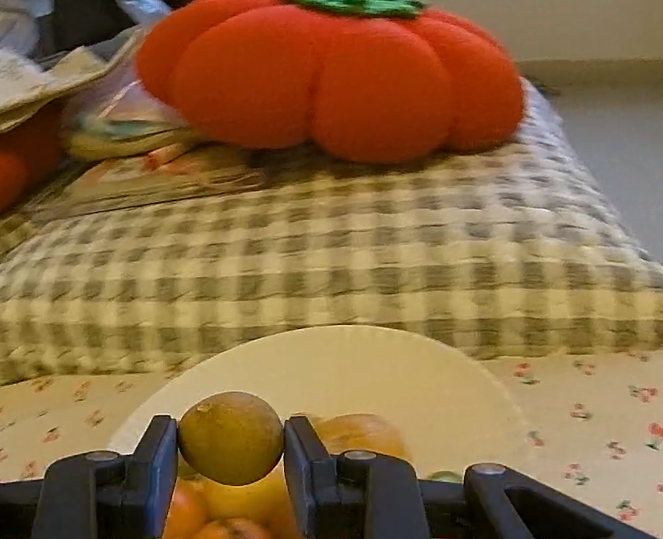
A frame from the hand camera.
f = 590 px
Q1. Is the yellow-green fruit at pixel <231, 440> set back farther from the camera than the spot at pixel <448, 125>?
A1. nope

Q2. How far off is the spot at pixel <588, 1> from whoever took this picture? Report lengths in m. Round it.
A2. 1.92 m

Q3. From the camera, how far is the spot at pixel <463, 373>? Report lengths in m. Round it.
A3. 0.30 m

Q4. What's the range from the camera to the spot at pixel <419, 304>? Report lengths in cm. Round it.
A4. 37 cm

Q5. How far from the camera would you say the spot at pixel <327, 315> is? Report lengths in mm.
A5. 376 mm

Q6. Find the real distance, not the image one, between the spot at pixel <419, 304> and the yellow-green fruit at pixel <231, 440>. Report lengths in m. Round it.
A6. 0.25 m

